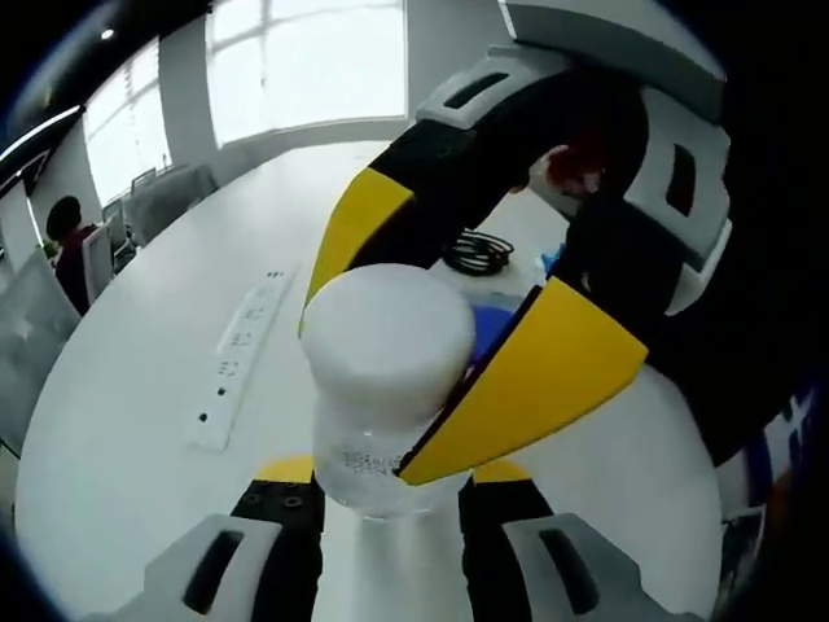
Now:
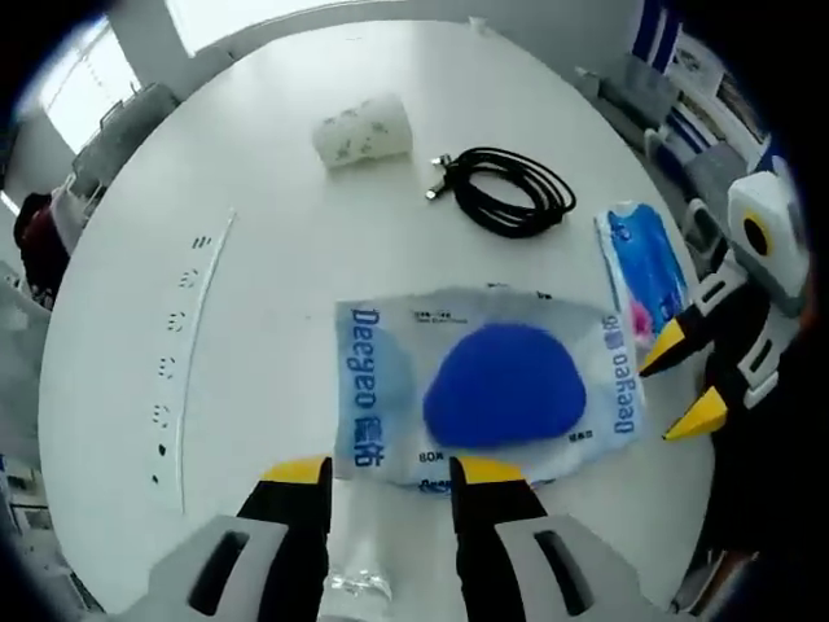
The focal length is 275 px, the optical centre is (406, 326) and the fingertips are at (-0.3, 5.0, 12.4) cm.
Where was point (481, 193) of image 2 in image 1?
[459, 254]
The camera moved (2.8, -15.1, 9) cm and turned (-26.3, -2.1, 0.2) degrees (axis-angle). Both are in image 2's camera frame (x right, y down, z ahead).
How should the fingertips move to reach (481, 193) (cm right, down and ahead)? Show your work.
In image 1: (459, 254)
Lens distortion: too large to triangulate
Depth ≈ 20.3 cm
Right of the camera ≈ 6.2 cm
Down from the camera ≈ -11.0 cm
From the fingertips = (right, down, depth) − fingertips = (6.2, -11.0, 20.3) − (-0.3, 5.0, 12.4) = (6.5, -16.0, 7.9) cm
Is that point where the fingertips would close? no
